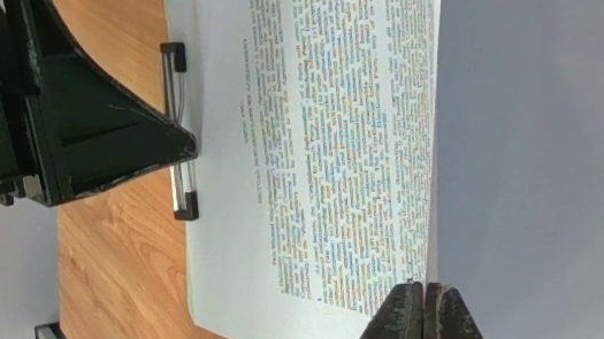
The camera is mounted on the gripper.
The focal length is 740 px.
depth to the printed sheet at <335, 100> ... 305 mm
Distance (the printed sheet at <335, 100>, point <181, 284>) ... 203 mm
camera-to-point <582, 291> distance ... 208 mm
